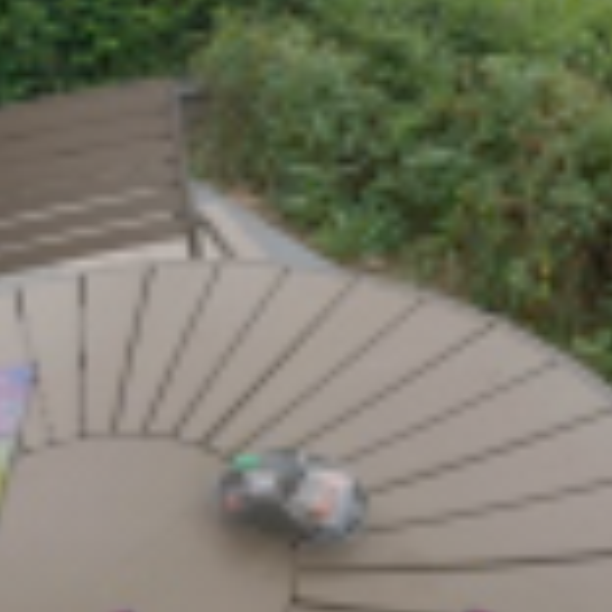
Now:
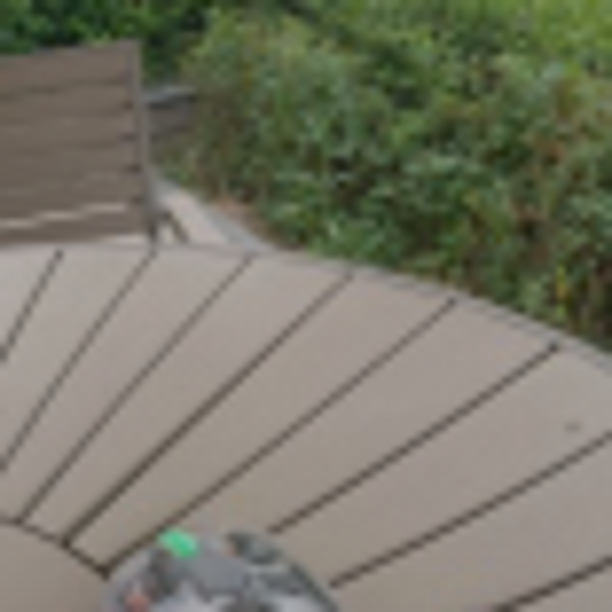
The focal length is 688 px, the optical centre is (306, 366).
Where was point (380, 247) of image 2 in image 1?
[382, 231]
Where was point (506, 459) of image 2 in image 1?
[448, 396]
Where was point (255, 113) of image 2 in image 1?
[263, 111]
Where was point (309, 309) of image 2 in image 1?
[329, 308]
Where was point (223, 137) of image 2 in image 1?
[234, 132]
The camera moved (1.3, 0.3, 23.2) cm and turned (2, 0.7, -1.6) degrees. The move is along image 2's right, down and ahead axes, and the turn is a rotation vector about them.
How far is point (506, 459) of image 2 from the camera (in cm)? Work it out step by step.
Match in image 1: (448, 396)
Lens distortion: too large to triangulate
Depth by eye ≈ 30.8 cm
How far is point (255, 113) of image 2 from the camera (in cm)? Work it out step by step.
Match in image 1: (263, 111)
Lens distortion: too large to triangulate
Depth by eye ≈ 256.5 cm
